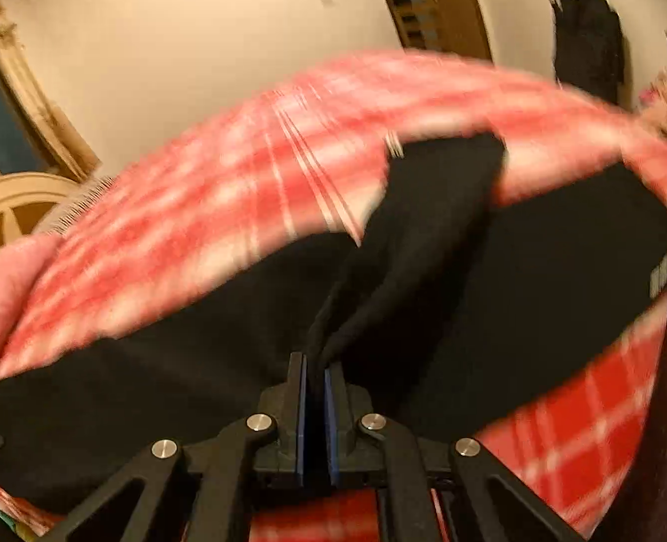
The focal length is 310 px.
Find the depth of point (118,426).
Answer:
roughly 15.7 cm
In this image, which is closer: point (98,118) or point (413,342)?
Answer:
point (413,342)
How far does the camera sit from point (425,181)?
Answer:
roughly 22.9 cm
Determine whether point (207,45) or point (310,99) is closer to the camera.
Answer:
point (310,99)
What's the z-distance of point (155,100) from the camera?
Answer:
roughly 155.0 cm
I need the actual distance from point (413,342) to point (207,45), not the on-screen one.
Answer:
roughly 226.6 cm
